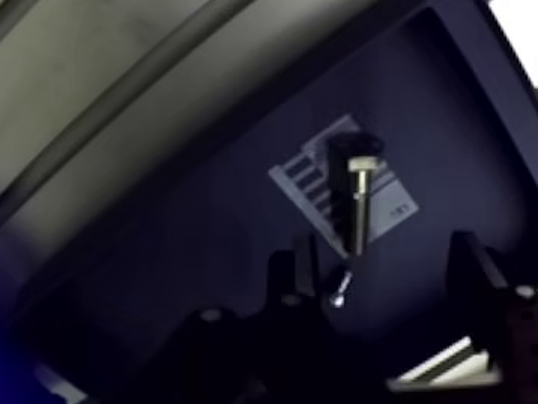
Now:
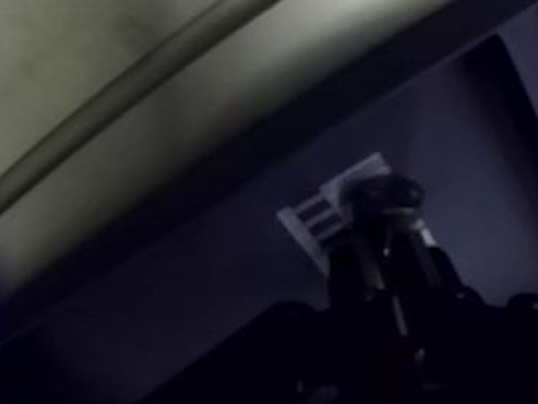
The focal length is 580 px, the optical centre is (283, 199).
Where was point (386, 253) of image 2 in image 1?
[357, 197]
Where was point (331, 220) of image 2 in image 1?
[314, 174]
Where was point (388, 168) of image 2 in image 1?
[358, 127]
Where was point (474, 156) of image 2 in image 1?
[431, 114]
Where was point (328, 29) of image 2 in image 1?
[299, 17]
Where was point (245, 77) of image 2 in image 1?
[235, 60]
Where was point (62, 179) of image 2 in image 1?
[89, 155]
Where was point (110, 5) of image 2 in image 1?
[122, 9]
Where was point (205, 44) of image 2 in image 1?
[201, 36]
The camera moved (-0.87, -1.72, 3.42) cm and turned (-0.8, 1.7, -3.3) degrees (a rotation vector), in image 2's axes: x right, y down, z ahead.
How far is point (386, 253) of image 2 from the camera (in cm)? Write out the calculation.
Same point in image 1: (357, 197)
Lens distortion: small
Corrected for the turn = (357, 197) rotated by (0.8, -1.7, 3.3) degrees = (340, 193)
Shift in y = 193 - 253 = -60 px
Pixels from centre = 193 - 199 = -6 px
Depth = (focal length × move down - pixels from centre × move ahead) / shift = (580 × (-1.72) - (-6) × 3.42) / (-60) = (-997.6 - (-20.52)) / (-60) = -977.08 / (-60) = 16.3 cm
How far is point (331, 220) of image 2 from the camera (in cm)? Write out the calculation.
Same point in image 1: (314, 174)
Lens distortion: small
Corrected for the turn = (314, 174) rotated by (0.8, -1.7, 3.3) degrees = (298, 167)
Shift in y = 167 - 220 = -53 px
Pixels from centre = 167 - 199 = -32 px
Depth = (focal length × move down - pixels from centre × move ahead) / shift = (580 × (-1.72) - (-32) × 3.42) / (-53) = (-997.6 - (-109.44)) / (-53) = -888.16 / (-53) = 16.8 cm
